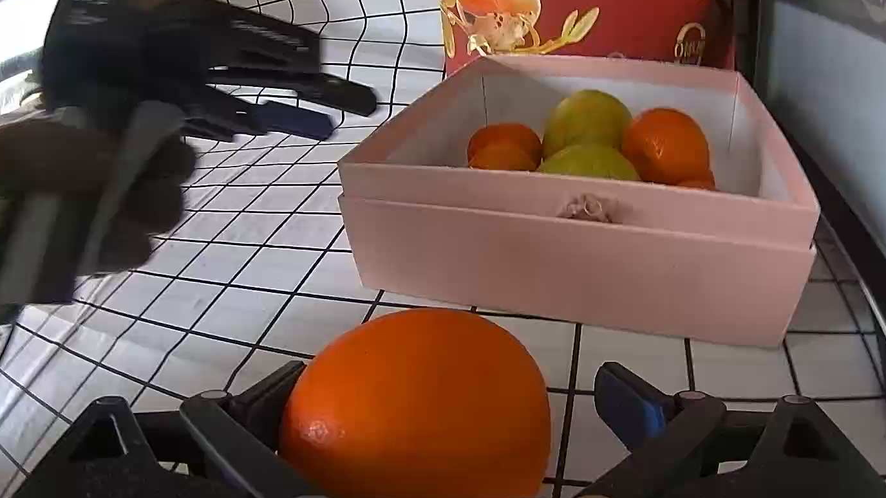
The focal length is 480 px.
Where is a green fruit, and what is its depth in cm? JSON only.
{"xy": [584, 161], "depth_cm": 20.4}
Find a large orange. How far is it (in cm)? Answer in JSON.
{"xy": [427, 402], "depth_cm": 8.7}
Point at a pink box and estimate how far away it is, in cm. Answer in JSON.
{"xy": [689, 262], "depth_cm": 16.4}
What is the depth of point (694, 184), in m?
0.209
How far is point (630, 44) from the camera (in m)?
0.304
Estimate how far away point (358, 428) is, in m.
0.085
